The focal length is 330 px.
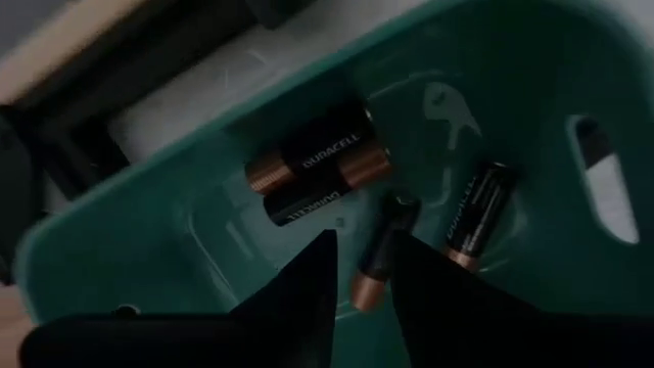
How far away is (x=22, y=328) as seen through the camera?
0.190 m

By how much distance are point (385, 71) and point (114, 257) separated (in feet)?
0.364

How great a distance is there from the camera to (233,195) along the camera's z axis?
0.446 feet

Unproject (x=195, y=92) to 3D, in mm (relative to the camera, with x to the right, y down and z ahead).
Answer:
(-52, -37, 128)

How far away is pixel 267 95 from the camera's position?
63 millimetres

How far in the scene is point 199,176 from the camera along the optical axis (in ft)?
0.415

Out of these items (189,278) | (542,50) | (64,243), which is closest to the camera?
(542,50)

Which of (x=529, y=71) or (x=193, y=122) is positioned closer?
(x=529, y=71)

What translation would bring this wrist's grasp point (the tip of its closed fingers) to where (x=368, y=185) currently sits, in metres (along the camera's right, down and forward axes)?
(0.005, -0.020, 0.018)

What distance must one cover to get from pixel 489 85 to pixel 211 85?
0.323 ft

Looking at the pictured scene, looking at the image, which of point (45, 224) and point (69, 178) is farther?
point (69, 178)

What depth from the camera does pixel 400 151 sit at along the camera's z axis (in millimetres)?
122

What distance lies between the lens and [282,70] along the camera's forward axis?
4.72 inches

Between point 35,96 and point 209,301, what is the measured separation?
10.3cm

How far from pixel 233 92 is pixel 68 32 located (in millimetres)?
69

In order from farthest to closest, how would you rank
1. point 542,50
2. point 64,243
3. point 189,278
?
point 189,278, point 64,243, point 542,50

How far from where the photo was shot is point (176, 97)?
13.0cm

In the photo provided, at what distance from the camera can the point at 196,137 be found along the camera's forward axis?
0.067 m

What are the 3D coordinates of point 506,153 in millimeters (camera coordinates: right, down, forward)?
(60, -11, 111)

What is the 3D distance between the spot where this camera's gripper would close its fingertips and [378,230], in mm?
24

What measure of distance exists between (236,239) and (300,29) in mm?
88

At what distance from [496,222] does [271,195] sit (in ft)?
0.265

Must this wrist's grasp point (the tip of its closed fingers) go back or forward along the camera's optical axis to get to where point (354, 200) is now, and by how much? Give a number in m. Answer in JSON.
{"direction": "forward", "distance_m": 0.021}

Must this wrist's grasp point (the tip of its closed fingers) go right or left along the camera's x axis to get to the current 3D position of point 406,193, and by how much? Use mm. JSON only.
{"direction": "right", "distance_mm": 19}

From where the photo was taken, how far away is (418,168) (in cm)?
12.3

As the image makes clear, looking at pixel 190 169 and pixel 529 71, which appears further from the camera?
pixel 190 169

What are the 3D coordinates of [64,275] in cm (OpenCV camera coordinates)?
(-7.8, 2.6, 9.7)
